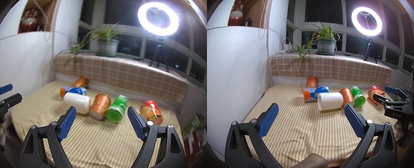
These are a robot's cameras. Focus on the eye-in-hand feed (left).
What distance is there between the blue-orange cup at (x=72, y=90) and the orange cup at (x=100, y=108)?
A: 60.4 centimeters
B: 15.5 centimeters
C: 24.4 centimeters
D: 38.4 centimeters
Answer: B: 15.5 centimeters
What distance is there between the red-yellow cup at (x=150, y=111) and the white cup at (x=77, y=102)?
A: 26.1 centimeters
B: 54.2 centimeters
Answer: A: 26.1 centimeters
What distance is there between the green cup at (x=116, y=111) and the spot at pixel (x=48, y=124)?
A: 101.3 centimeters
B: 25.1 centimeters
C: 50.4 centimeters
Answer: B: 25.1 centimeters
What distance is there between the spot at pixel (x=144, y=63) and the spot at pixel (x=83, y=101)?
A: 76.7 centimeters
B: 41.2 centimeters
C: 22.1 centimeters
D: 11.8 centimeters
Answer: B: 41.2 centimeters
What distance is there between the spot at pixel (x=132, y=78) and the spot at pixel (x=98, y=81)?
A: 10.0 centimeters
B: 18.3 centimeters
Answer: B: 18.3 centimeters
